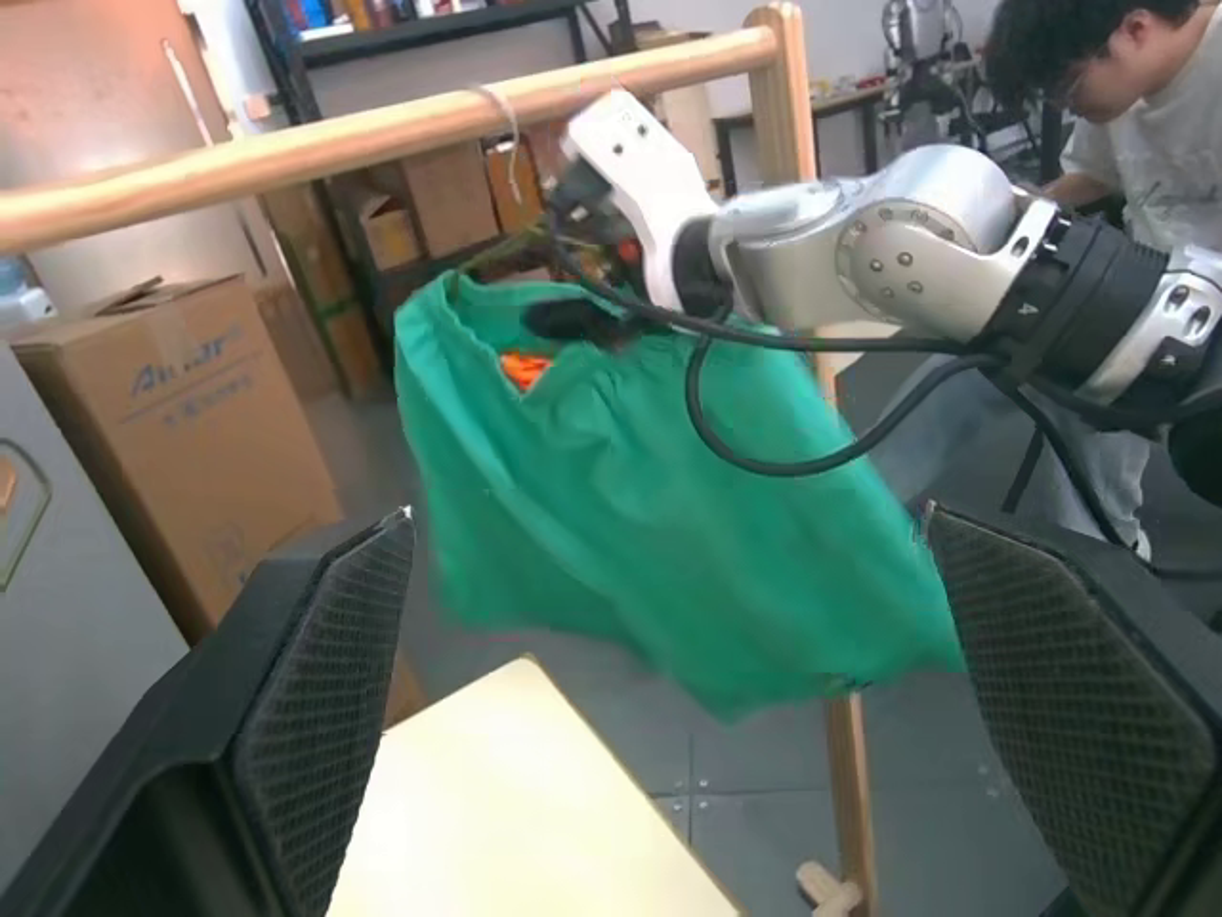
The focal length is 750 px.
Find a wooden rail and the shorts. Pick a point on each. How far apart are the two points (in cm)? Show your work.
Wooden rail: at (342, 144), depth ≈ 38.1 cm
Shorts: at (652, 516), depth ≈ 44.1 cm
Difference across the image ≈ 25.4 cm
Depth difference = 44.1 - 38.1 = 6.0 cm
Total distance = sqrt(difference across the image^2 + depth difference^2) = sqrt(25.4^2 + 6.0^2) = 26.1 cm
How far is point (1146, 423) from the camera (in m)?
0.268
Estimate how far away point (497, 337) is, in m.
0.463
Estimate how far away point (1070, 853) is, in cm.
7.5
